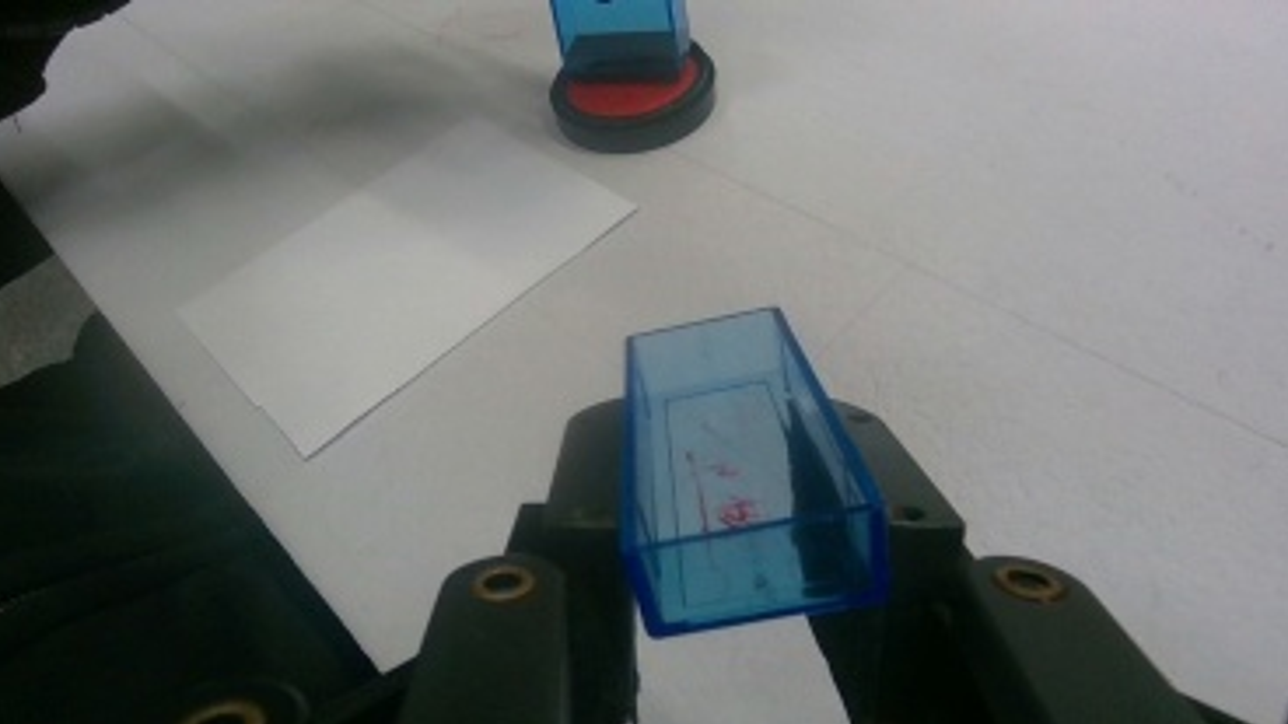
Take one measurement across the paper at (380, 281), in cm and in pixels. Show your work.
Physical size ≈ 14.5 cm
Endpoints: (239, 387), (544, 159)
Apparent size = √((544 − 239)² + (387 − 159)²) = 381 px
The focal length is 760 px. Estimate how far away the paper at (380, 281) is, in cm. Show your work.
Distance = focal length × physical size / apparent size = 760 × 14.5 / 381 = 28.9 cm
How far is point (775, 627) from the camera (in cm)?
18.7
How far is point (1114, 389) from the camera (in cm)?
21.3
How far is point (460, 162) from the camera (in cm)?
31.7
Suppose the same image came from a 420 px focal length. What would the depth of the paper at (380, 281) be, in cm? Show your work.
Distance = focal length × physical size / apparent size = 420 × 14.5 / 381 = 16.0 cm
